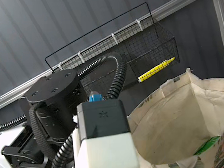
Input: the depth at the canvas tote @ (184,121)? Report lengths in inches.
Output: Close to 23.4 inches.
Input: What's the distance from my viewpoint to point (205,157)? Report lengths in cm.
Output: Close to 35.8 centimetres.
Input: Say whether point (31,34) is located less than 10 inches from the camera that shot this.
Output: no
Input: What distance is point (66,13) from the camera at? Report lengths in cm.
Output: The depth is 64.5 centimetres.
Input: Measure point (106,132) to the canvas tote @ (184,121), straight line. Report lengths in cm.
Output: About 52.3 centimetres apart.
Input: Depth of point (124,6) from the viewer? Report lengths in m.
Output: The camera is 0.660 metres from point (124,6).
